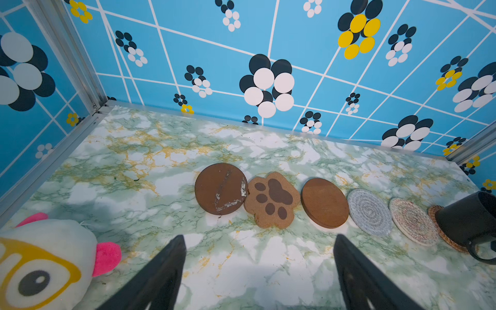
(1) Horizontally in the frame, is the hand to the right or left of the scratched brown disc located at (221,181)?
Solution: right
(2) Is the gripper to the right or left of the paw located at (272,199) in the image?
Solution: left
